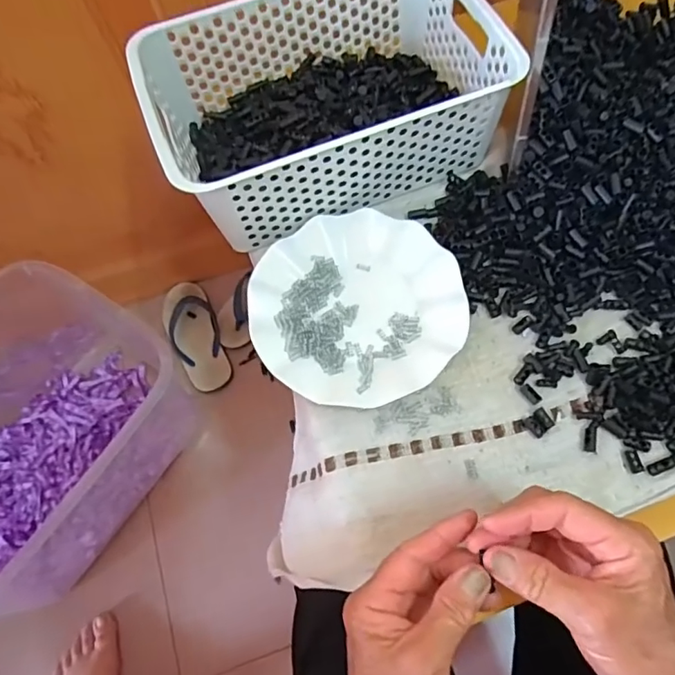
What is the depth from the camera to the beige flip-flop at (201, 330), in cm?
99.7
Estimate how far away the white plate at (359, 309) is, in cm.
45.3
